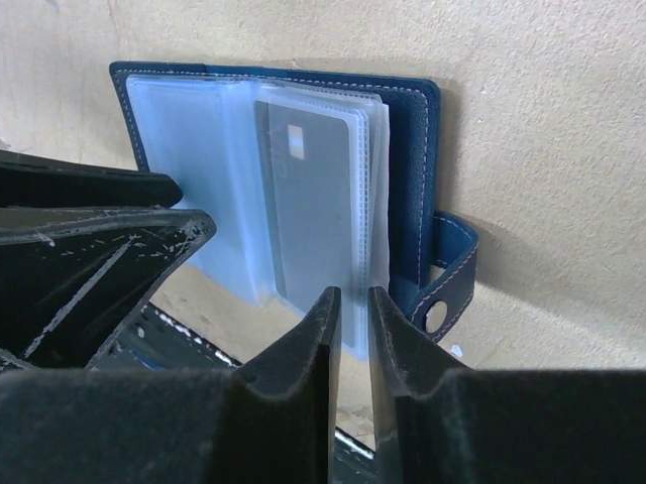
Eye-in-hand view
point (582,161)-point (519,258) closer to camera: Point (582,161).
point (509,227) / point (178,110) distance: 14 centimetres.
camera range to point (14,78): 28 centimetres.
